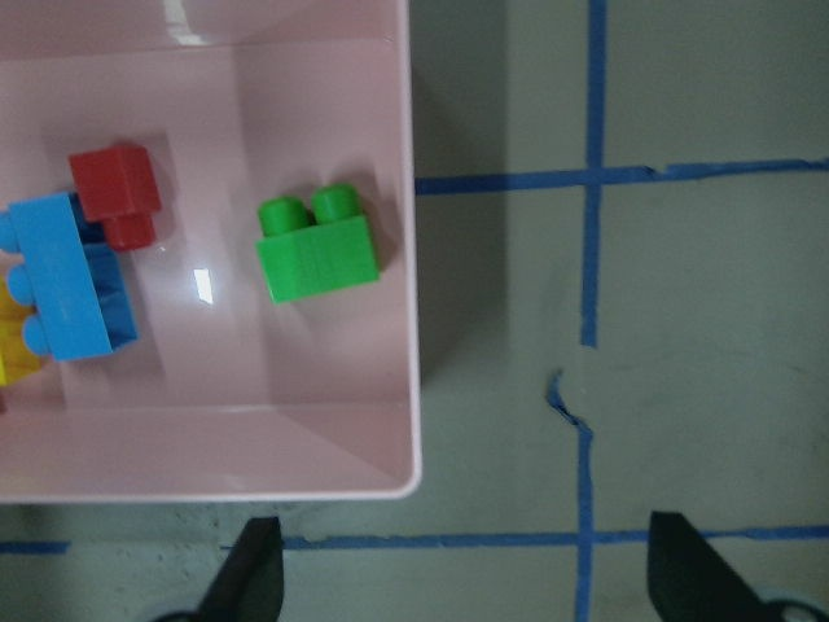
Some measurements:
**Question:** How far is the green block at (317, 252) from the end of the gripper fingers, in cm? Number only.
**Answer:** 21.0

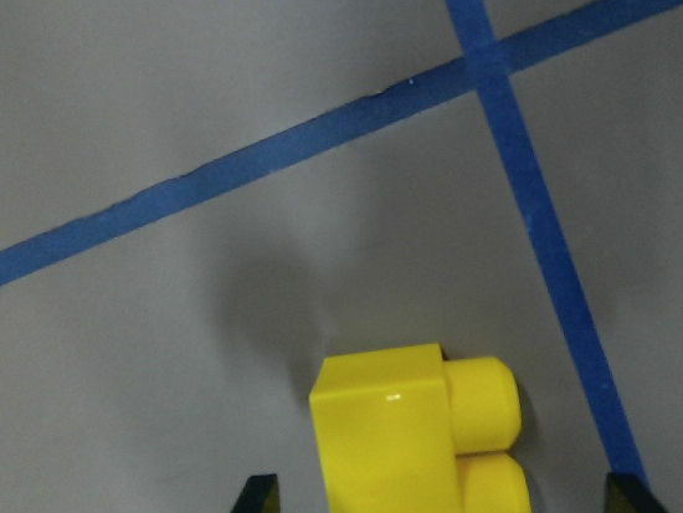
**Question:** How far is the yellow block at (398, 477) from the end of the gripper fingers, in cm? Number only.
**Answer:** 1.5

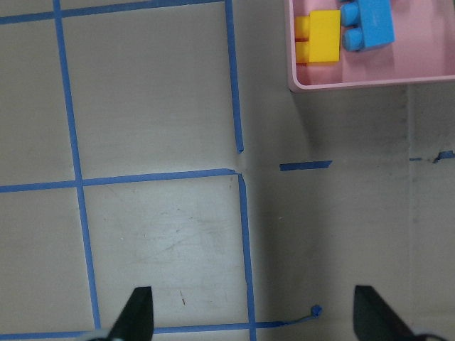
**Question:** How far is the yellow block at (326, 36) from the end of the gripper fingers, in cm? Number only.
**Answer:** 36.8

